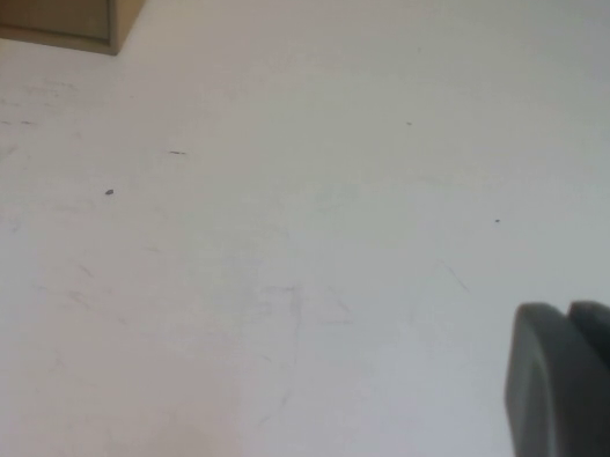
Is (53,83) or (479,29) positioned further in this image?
(479,29)

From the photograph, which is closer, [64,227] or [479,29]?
[64,227]

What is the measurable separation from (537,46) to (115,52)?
0.30 m

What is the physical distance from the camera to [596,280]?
33.3cm

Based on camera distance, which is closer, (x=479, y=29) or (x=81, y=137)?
(x=81, y=137)

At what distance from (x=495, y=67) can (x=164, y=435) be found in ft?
1.15

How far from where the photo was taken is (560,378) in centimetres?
8.0

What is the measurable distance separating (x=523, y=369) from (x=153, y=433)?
16.5 centimetres

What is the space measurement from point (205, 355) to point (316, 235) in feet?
0.29

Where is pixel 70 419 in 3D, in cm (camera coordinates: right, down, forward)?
(-8.1, 6.6, 24.1)

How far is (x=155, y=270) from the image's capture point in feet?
0.98

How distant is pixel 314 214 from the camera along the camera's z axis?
1.117 ft

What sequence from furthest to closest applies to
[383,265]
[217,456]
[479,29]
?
[479,29], [383,265], [217,456]

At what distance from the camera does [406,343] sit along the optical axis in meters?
0.29

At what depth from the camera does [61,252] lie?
0.981 ft

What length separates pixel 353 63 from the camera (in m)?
0.46

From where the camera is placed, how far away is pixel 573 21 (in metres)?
0.56

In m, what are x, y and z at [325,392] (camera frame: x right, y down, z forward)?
(0.008, 0.062, 0.264)

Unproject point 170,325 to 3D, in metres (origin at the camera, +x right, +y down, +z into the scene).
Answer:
(-0.053, 0.039, 0.278)

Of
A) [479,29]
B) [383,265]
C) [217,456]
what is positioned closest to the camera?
[217,456]

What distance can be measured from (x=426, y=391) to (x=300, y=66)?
0.815 feet

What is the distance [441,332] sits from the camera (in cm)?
29.5

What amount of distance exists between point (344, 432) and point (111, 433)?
0.08m
